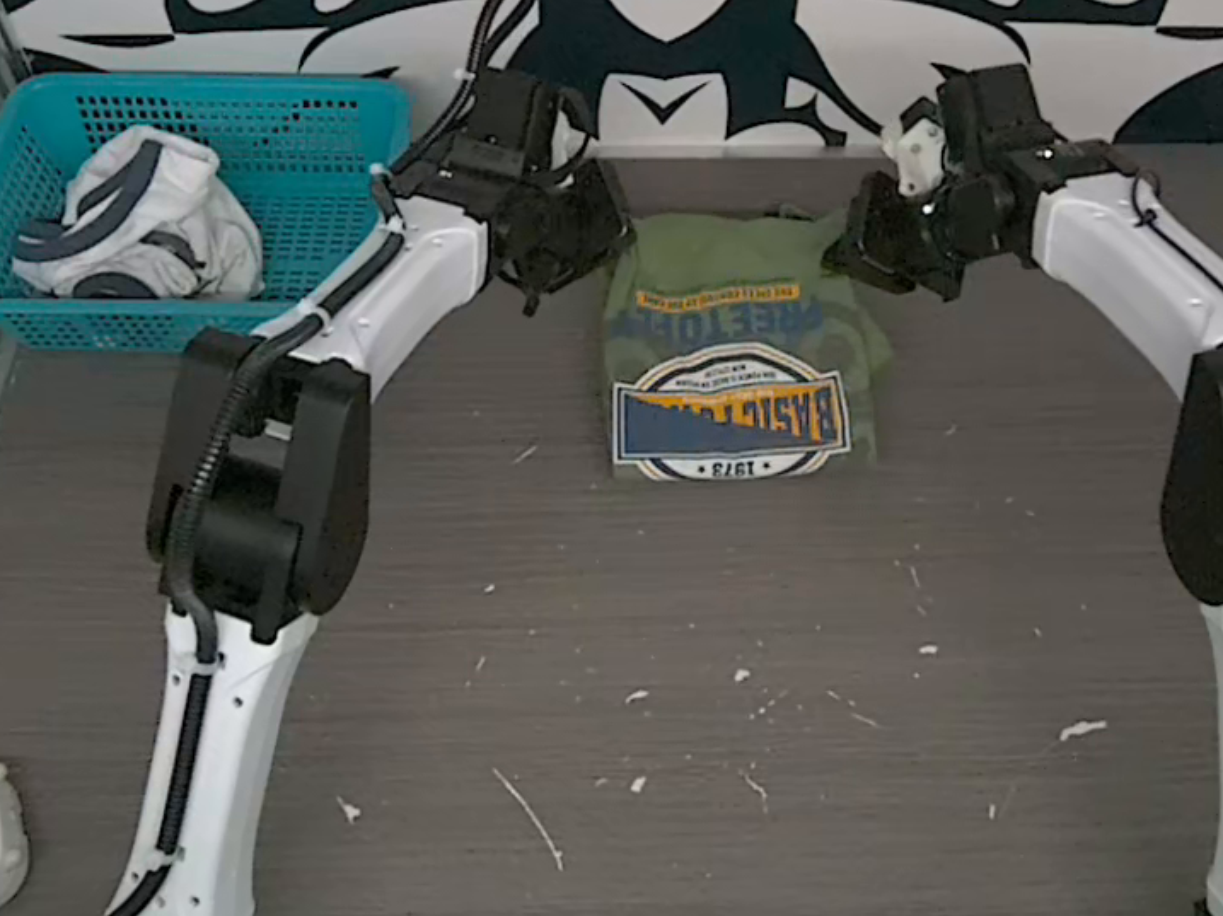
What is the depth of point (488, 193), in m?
0.79
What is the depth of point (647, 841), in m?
0.85
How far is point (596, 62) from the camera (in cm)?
120.2
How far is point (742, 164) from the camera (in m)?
1.27
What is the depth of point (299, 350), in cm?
63.1
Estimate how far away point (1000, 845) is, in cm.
84.3
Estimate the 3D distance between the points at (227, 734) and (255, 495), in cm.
12.0
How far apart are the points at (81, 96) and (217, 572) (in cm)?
68.1
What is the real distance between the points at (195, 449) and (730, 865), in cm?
45.5
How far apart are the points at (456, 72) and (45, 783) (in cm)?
67.5
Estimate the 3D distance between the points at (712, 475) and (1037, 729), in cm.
28.6
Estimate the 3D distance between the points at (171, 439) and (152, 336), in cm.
46.4
